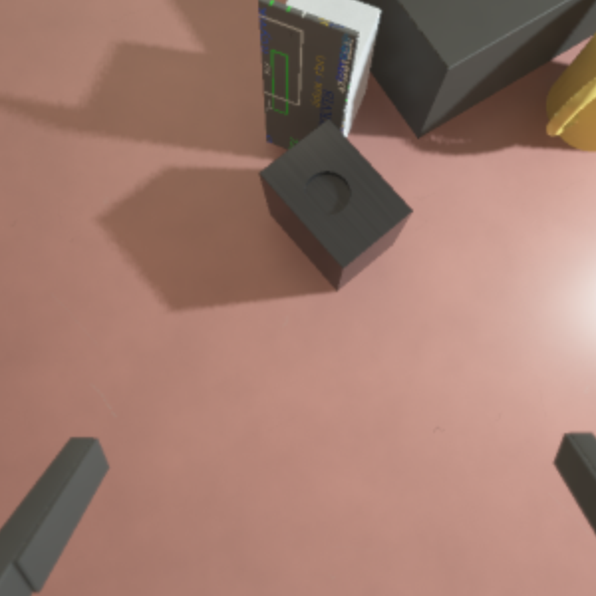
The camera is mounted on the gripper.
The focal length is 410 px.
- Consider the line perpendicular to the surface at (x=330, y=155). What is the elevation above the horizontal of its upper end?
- ~90 deg
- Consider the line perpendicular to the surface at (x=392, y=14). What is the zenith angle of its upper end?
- ~89 deg
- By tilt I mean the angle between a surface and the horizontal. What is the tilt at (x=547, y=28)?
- ~90 deg
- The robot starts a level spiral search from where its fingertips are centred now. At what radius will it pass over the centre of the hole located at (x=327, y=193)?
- ~5.0 inches
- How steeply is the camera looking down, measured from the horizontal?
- ~79 deg
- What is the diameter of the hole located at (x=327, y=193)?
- ~1.1 inches
